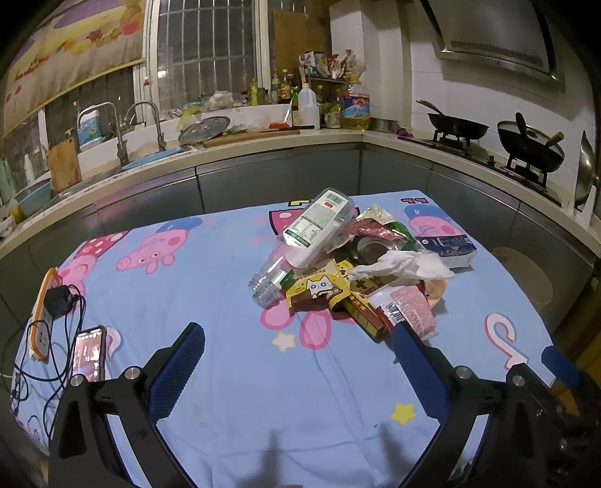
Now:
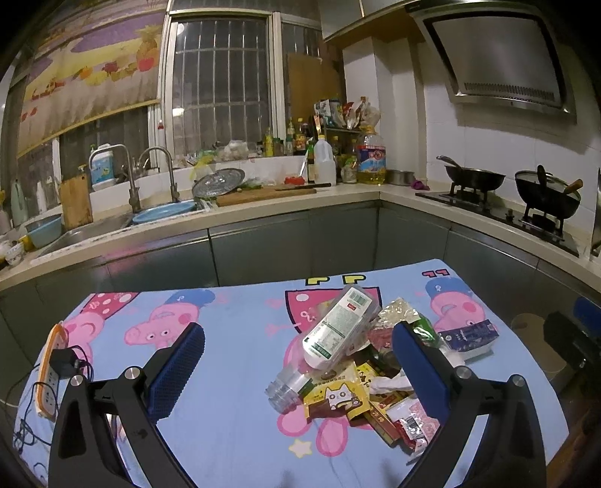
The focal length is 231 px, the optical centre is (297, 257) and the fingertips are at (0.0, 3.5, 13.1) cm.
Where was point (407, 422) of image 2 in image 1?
[389, 308]
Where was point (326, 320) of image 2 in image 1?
[305, 215]
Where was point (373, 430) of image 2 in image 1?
[356, 324]
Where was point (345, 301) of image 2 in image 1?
[322, 200]
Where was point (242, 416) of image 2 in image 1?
[226, 314]
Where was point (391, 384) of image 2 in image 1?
[370, 268]
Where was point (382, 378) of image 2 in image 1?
[361, 266]
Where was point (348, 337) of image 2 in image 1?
[326, 230]
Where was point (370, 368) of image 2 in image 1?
[350, 264]
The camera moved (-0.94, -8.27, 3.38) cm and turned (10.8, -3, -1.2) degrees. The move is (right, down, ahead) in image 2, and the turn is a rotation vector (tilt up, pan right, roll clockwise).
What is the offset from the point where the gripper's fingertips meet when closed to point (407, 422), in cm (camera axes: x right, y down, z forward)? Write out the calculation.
Match in image 1: (389, 308)
Lens distortion: too large to triangulate
Estimated depth ≈ 19.4 cm
Right of the camera ≈ 12.8 cm
Down from the camera ≈ 19.2 cm
From the fingertips = (right, down, depth) - fingertips = (12.8, 19.2, 19.4) - (0.0, 3.5, 13.1) = (12.8, 15.7, 6.3) cm
Is that point where the fingertips would close? no
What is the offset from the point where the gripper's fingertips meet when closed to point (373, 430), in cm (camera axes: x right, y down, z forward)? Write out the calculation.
Match in image 1: (356, 324)
Lens distortion: too large to triangulate
Estimated depth ≈ 22.1 cm
Right of the camera ≈ 9.7 cm
Down from the camera ≈ 22.0 cm
From the fingertips = (right, down, depth) - fingertips = (9.7, 22.0, 22.1) - (0.0, 3.5, 13.1) = (9.7, 18.5, 9.0) cm
Is that point where the fingertips would close? no
